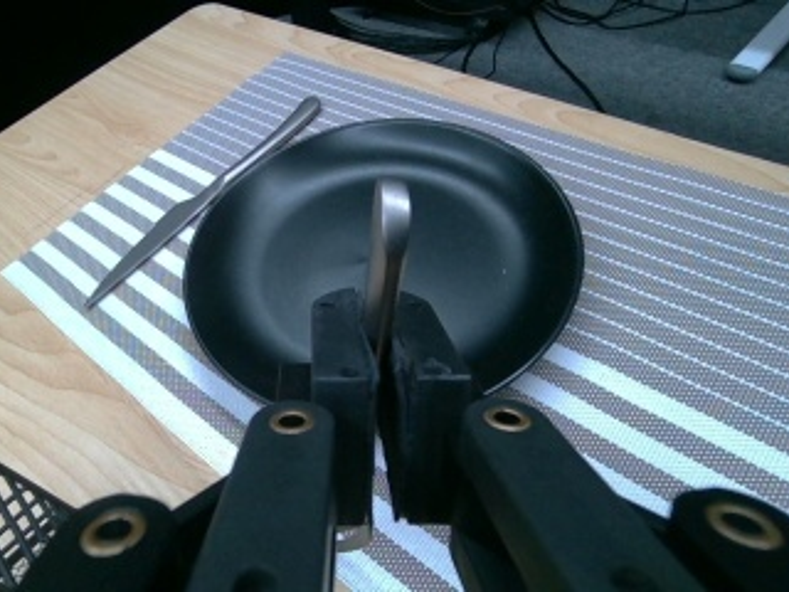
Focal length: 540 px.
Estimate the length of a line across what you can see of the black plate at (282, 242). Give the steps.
Physical size: about 20.8 cm
Edge pixels: (189, 263), (581, 250)
Size in pixels = sqrt((581 - 189)^2 + (263 - 250)^2) = 392 px
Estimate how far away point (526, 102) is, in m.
0.379
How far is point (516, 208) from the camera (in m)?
0.302
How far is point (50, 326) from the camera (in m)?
0.333
